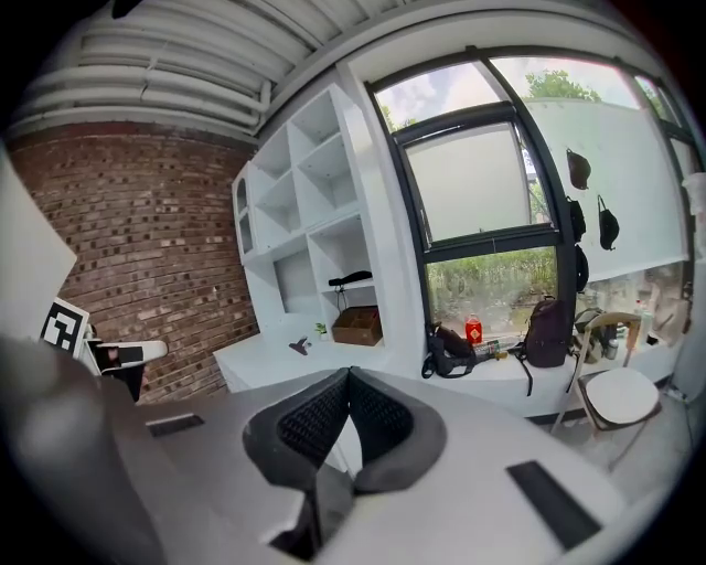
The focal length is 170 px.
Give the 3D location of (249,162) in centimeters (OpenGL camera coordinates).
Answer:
(-65.0, 78.2, -82.1)

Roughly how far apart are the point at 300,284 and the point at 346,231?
66.7 centimetres

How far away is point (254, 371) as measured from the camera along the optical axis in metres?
0.560

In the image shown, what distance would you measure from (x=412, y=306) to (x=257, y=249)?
0.890 metres

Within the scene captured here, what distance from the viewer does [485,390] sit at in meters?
0.628

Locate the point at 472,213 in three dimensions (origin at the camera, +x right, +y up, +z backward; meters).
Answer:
(0.752, 0.447, -0.855)

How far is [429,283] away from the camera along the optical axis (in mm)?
1045

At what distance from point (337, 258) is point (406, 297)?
0.368 meters

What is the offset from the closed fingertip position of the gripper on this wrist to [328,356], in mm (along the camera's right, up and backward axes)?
(-82, -216, -486)

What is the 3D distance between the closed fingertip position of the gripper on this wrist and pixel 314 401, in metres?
0.036

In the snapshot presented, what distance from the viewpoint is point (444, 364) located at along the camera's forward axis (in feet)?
2.639

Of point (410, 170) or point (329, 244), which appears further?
point (410, 170)

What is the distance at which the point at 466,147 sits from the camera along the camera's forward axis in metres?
0.758

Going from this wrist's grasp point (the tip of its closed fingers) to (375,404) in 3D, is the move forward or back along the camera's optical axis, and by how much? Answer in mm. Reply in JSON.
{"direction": "back", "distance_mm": 28}

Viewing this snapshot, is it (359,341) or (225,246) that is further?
(225,246)

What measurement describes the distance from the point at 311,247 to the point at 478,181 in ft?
3.537

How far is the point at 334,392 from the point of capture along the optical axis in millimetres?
89

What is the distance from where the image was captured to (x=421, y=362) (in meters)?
0.852

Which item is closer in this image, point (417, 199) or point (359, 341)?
point (359, 341)

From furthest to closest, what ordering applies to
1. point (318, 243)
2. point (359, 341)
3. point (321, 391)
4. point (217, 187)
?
point (217, 187)
point (318, 243)
point (359, 341)
point (321, 391)

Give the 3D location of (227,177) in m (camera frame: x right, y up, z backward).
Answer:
(-1.018, 0.889, -1.035)

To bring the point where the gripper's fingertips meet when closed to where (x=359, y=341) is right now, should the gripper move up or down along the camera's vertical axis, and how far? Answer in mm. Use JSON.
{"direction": "down", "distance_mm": 163}

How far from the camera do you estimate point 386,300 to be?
0.532 metres

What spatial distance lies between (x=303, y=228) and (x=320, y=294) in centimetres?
28.3

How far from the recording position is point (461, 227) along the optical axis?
90.7cm

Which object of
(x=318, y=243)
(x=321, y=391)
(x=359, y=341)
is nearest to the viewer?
(x=321, y=391)

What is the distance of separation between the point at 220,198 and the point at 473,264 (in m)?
1.847
